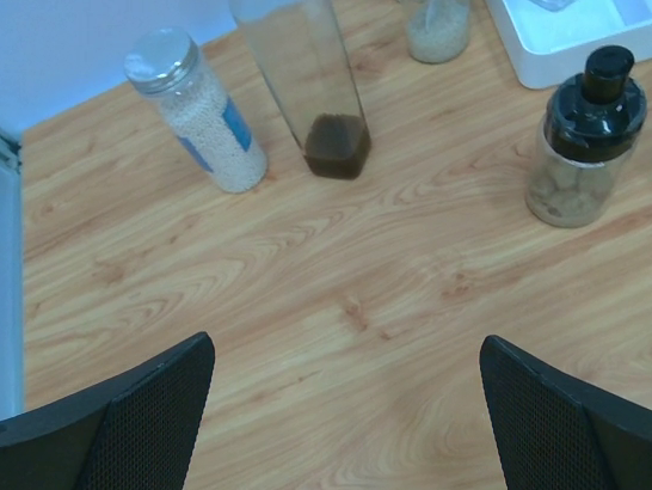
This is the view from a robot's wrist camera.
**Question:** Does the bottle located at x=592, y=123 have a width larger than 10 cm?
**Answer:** No

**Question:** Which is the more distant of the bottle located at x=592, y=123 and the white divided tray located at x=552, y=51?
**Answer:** The white divided tray

